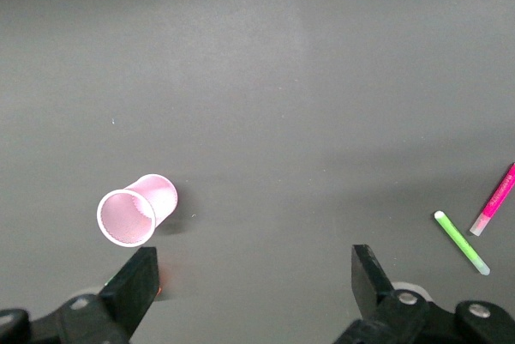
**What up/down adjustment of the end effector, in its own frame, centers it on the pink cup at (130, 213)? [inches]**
down: 3 in

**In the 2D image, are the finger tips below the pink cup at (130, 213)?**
yes

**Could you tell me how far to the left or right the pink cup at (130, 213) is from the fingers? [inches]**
left: 9 in

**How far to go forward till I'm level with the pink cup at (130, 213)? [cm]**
about 36 cm

